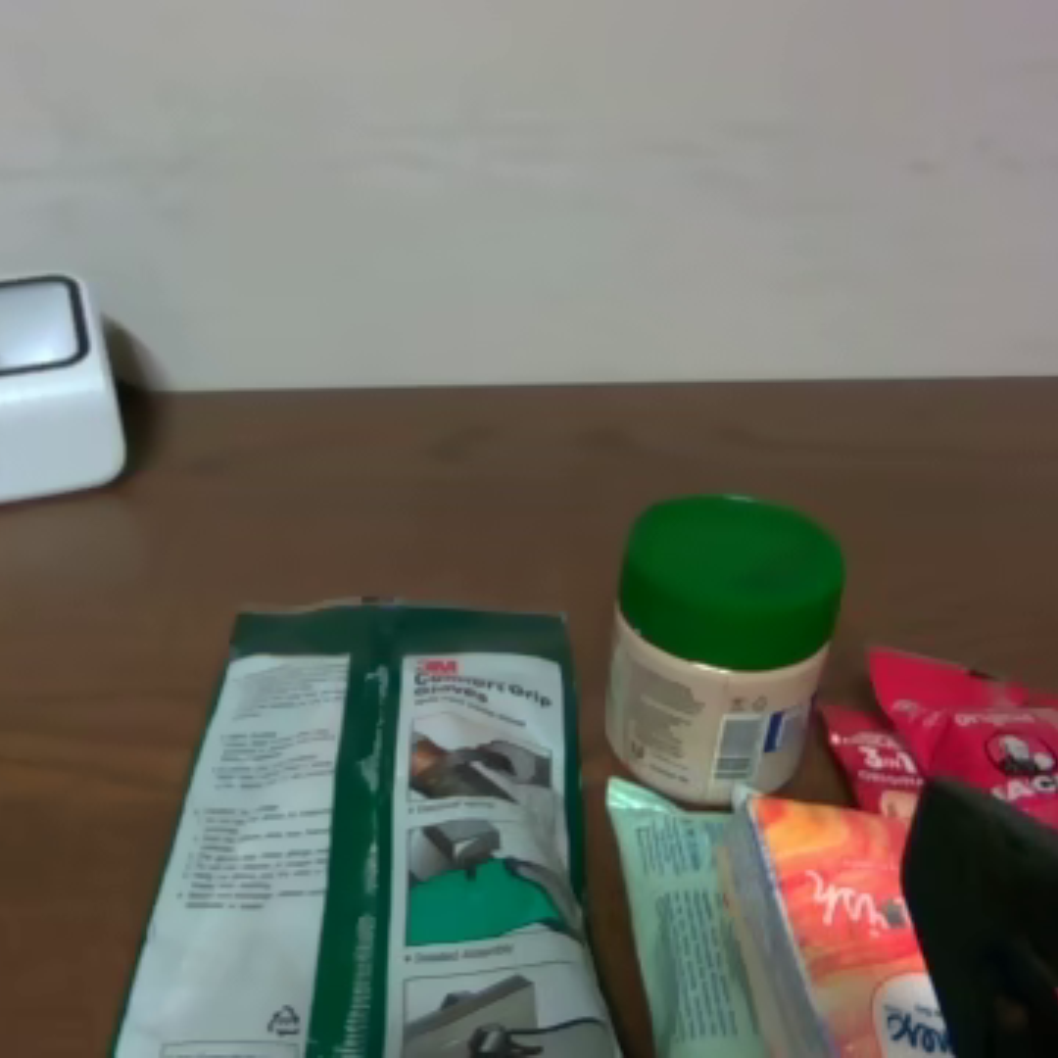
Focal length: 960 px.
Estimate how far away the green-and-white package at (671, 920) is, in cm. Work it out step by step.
Real span ≈ 2.5 cm
Edge pixels: (634, 926), (727, 912)
Span in the image = √((727 - 634)² + (926 - 912)²) = 94 px
Depth = focal length · real span / span in the image = 960 · 2.5 / 94 = 25.5 cm
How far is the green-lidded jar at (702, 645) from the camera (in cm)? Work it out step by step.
Real span ≈ 6.1 cm
Edge pixels: (616, 629), (820, 669)
Span in the image = √((820 - 616)² + (669 - 629)²) = 208 px
Depth = focal length · real span / span in the image = 960 · 6.1 / 208 = 28.2 cm
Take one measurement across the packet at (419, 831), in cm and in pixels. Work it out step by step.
Real span ≈ 12.7 cm
Edge pixels: (177, 831), (580, 831)
Span in the image = 580 - 177 = 403 px
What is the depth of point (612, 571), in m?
0.435
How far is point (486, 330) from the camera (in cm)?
60.2
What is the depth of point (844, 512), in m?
0.474
